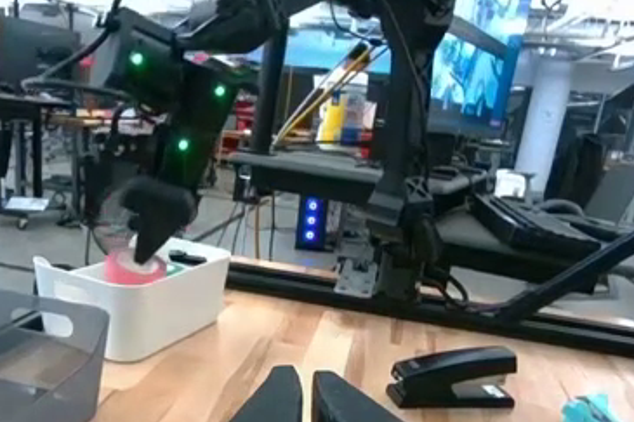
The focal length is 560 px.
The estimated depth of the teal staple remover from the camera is 20.4 inches.
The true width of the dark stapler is 2.1 inches.
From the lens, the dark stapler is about 20.7 inches away.
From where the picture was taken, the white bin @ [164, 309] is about 23.4 inches away.
